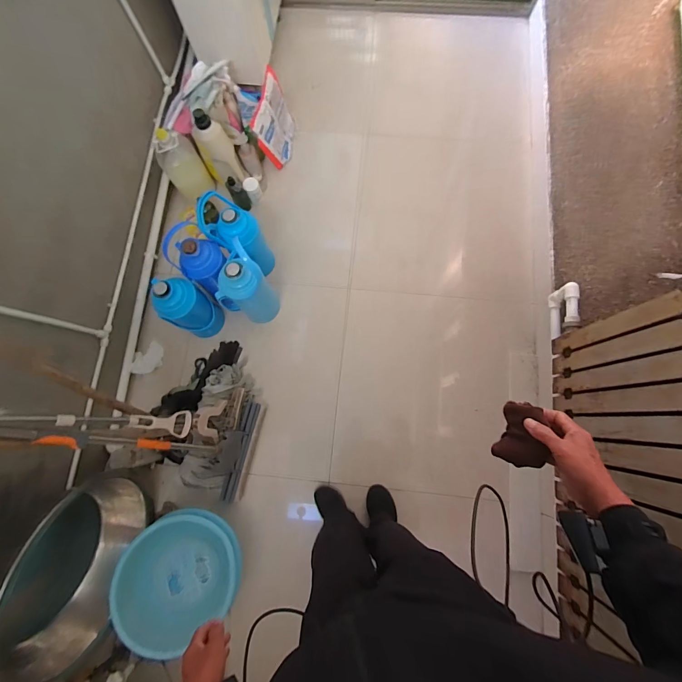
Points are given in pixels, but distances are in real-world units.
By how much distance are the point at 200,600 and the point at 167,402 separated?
2.192 ft

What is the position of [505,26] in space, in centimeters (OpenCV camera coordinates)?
(82.7, -158.4, 173.4)

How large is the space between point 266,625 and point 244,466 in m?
0.72

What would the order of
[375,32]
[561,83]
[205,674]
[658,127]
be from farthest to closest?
[375,32]
[561,83]
[658,127]
[205,674]

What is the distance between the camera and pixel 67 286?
44.41 inches

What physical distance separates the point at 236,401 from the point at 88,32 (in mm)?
1305

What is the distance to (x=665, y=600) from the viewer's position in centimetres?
34.8

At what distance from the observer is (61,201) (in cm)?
111.3

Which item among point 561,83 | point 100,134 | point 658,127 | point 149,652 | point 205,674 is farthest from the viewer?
point 561,83

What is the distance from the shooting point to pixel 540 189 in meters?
1.43

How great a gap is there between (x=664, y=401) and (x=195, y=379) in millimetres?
1401

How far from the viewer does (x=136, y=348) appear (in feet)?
4.45

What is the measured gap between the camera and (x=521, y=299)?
4.756 ft

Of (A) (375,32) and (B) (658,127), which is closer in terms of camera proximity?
(B) (658,127)

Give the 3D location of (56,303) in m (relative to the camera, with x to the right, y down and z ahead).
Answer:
(-0.901, -0.119, 1.090)

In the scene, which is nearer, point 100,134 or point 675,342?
point 675,342

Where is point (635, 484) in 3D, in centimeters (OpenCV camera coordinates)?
(63.1, 30.9, 73.9)

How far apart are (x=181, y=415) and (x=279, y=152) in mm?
1181

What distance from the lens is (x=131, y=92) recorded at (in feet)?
4.21

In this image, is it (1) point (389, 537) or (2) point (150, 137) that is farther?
(2) point (150, 137)

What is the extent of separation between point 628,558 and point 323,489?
3.124ft

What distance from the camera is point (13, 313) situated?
0.86 meters

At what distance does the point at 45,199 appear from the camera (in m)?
1.07
